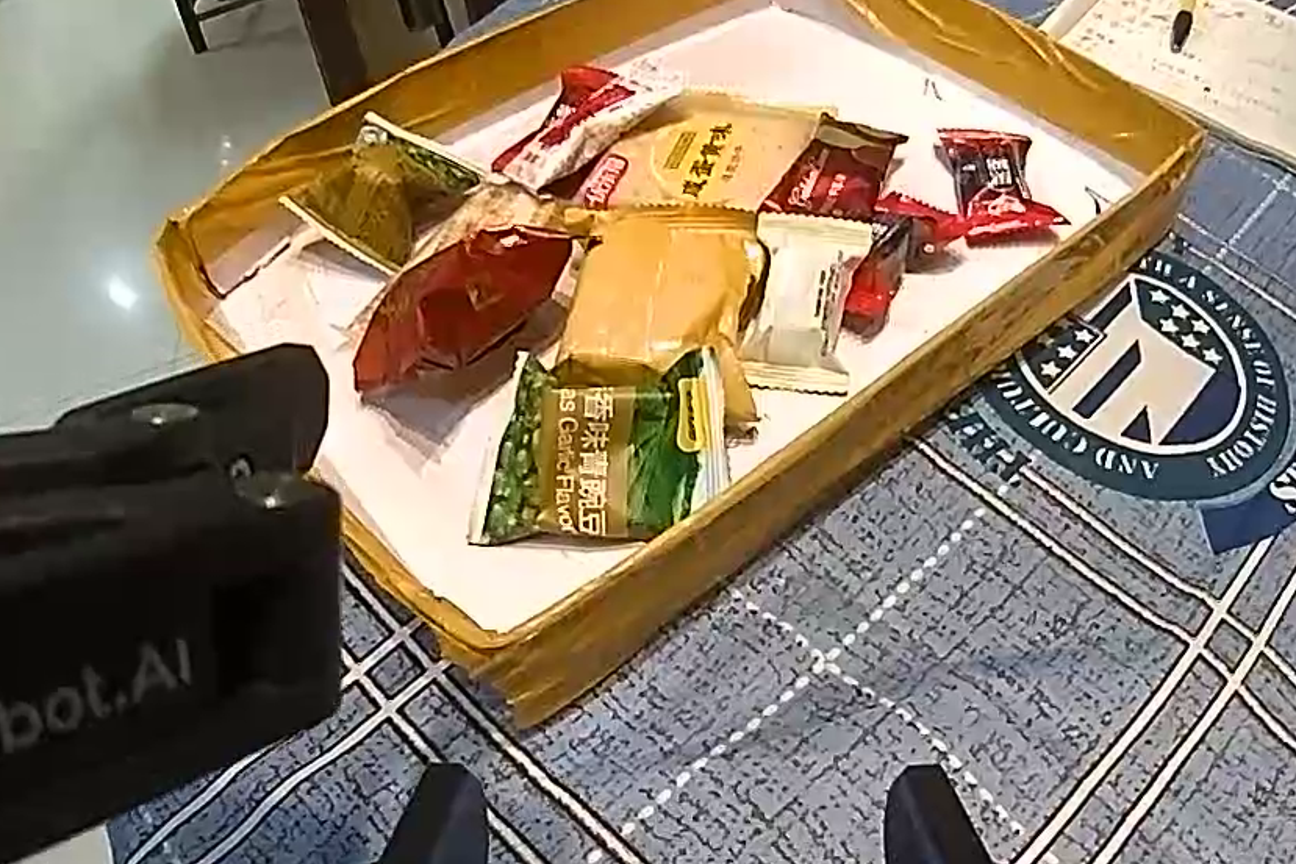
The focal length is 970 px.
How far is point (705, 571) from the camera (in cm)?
23.2
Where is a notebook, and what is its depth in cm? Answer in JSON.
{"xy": [1273, 82], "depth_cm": 38.0}
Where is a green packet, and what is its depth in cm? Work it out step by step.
Position in the image: (587, 456)
Endpoints: (497, 449), (723, 443)
Size in pixels = √((723 − 497)² + (449 − 443)²) = 226 px
Actual size ≈ 5.9 cm
Depth = focal length × actual size ÷ size in pixels = 970 × 5.9 ÷ 226 = 25.3 cm
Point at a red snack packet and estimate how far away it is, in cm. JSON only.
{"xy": [987, 160], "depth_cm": 31.9}
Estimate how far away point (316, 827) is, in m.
0.21
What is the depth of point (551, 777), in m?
0.22
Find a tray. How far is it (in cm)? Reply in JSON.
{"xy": [777, 19], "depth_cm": 40.9}
